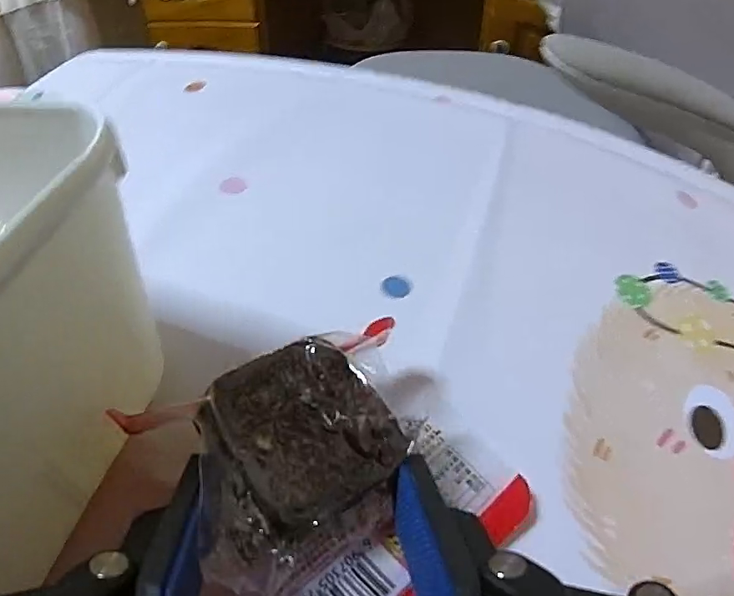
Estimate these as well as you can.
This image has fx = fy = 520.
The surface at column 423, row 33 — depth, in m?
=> I'd say 1.303m.
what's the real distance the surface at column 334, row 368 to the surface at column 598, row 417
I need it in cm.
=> Just about 9.2cm.
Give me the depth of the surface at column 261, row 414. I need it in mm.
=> That's 114mm.
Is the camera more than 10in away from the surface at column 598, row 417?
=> Nope.
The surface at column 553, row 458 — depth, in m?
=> It's roughly 0.144m from the lens.
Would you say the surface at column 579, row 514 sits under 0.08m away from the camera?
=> Nope.
